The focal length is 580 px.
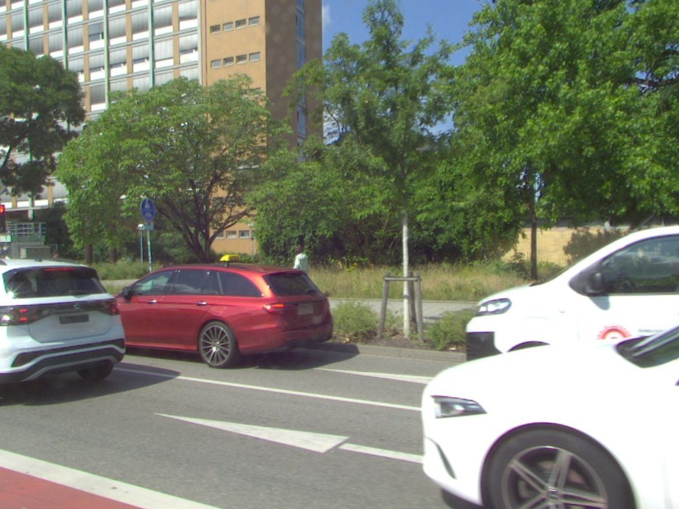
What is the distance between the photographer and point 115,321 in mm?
7030

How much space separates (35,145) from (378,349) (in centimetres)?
4574

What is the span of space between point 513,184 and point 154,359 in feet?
33.7

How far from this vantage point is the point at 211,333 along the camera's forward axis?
8.47 metres

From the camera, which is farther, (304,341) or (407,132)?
(407,132)

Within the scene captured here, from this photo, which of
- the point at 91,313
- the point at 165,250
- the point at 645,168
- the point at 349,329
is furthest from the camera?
the point at 165,250

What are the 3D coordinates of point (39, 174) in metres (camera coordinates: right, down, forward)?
(-24.97, -6.45, 46.59)

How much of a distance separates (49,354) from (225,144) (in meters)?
20.0

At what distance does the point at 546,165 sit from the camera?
13973mm

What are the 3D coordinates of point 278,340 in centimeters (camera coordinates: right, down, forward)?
(-85, 115, 795)

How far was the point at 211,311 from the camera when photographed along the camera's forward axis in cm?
834

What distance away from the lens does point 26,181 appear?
150 ft

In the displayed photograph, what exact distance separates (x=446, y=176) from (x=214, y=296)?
69.1ft

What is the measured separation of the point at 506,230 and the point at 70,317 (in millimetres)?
24222

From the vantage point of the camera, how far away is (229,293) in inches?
326

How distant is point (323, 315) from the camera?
890 cm

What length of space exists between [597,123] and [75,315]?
10928mm

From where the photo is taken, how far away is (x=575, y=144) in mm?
12745

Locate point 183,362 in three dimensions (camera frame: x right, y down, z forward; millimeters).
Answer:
(-2382, 1587, 8630)

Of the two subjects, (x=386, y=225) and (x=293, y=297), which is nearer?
(x=293, y=297)

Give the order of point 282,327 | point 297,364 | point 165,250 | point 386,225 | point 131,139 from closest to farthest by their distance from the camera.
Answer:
point 282,327 → point 297,364 → point 131,139 → point 386,225 → point 165,250

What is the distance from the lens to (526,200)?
51.8 ft

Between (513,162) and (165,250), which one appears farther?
(165,250)
